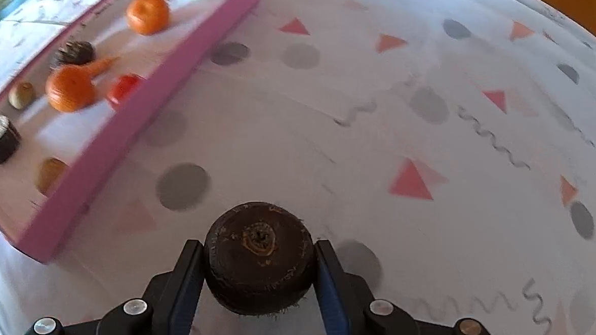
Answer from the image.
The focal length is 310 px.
**Which of the dark brown round fruit at (x=259, y=249) or the red tomato at (x=124, y=84) has the larger y coordinate if y increases downward in the image?**
the dark brown round fruit

**Which is horizontally closer to the image's right edge, the red tomato at (x=124, y=84) or the dark brown round fruit at (x=259, y=249)?**
the dark brown round fruit

**Comparing closeness to the camera, which of these claims is a mistake: the dark brown round fruit at (x=259, y=249) is nearer or the red tomato at (x=124, y=84) is nearer?**
the red tomato is nearer

**Suppose the red tomato at (x=124, y=84) gets nudged to the left in the picture; would it end up more centred?**
no

